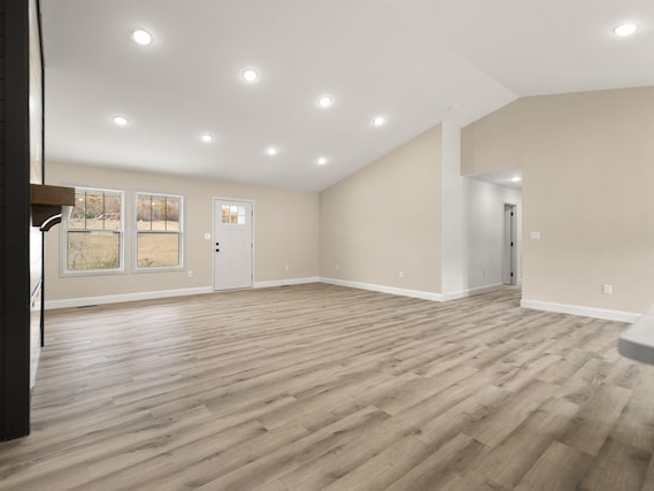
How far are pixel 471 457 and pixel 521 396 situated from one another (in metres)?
0.91

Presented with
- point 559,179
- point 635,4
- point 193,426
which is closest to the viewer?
point 193,426

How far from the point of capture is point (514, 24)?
331 cm

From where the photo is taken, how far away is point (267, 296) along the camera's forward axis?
21.2 feet

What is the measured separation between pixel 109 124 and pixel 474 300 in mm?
6279

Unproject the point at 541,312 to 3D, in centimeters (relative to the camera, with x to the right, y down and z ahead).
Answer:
(320, 99, 506)

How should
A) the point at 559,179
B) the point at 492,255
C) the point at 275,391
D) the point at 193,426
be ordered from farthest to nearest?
1. the point at 492,255
2. the point at 559,179
3. the point at 275,391
4. the point at 193,426

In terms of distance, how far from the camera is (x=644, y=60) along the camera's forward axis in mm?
3688

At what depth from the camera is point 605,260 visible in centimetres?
466

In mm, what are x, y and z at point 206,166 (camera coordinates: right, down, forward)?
(-2217, -1453, 6033)

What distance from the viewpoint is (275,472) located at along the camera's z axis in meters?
1.51

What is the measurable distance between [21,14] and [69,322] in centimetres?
378

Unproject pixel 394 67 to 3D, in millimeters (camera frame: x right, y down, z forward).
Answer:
(831, -2197, 4133)

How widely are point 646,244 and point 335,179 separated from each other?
5.43m

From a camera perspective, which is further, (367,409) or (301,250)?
(301,250)

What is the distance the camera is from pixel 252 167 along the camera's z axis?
21.1 ft

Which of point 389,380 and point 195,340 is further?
point 195,340

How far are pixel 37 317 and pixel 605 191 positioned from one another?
22.1 ft

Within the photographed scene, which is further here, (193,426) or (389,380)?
(389,380)

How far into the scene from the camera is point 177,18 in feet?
9.78

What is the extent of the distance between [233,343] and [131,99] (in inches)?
124

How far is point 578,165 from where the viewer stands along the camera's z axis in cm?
487

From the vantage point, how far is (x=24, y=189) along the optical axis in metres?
1.73
